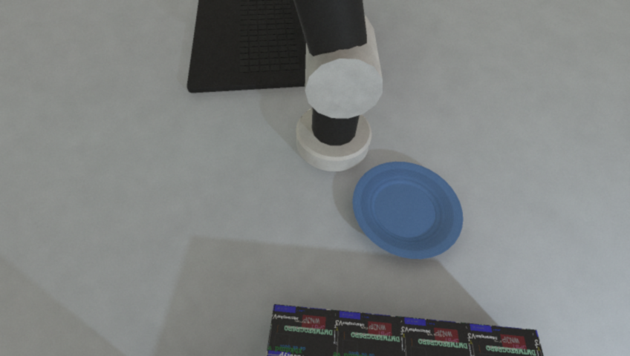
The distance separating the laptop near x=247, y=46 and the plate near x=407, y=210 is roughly 442 mm.
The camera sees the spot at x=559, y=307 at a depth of 391 mm.
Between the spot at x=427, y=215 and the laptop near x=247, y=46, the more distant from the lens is the laptop near x=247, y=46.
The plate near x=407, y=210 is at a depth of 453 mm.
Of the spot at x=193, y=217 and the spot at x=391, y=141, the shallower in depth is the spot at x=193, y=217.
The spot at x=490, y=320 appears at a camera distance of 380 mm.
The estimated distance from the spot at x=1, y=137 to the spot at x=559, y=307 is 829 mm.
